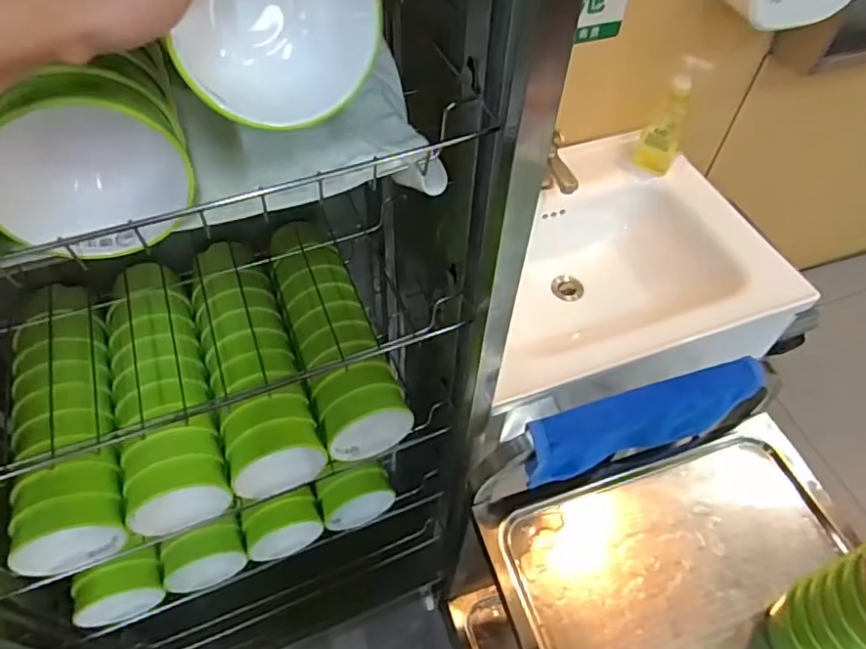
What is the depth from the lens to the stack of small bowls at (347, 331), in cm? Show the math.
Edge pixels: (302, 223), (377, 456)
Actual span across the line of sight ≈ 33.1 cm
Span in pixels = √((377 − 302)² + (456 − 223)²) = 245 px
Focal length ≈ 600 px
Distance = focal length × actual span / span in pixels = 600 × 33.1 / 245 = 81.1 cm
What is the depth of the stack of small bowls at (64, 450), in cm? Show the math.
Edge pixels: (64, 285), (64, 575)
Actual span across the line of sight ≈ 35.4 cm
Span in pixels = 575 − 285 = 290 px
Distance = focal length × actual span / span in pixels = 600 × 35.4 / 290 = 73.2 cm
